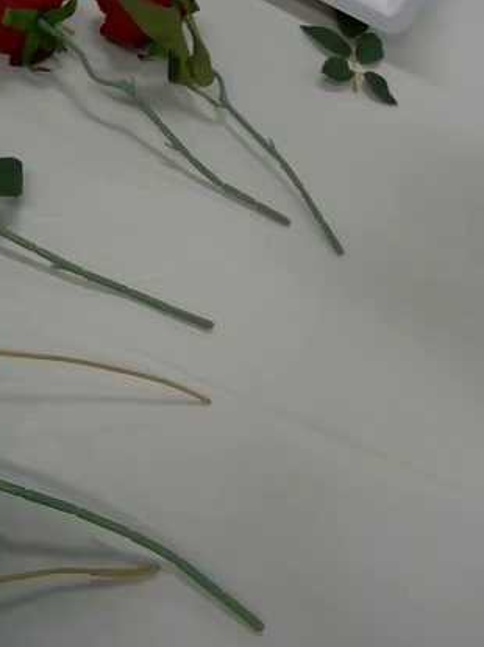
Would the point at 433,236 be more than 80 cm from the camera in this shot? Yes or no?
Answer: no
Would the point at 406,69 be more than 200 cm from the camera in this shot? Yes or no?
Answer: no
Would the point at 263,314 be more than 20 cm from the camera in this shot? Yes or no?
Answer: yes
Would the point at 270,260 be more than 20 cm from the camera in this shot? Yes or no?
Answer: yes
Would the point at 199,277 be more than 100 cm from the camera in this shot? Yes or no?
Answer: no
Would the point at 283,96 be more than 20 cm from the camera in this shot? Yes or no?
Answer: yes
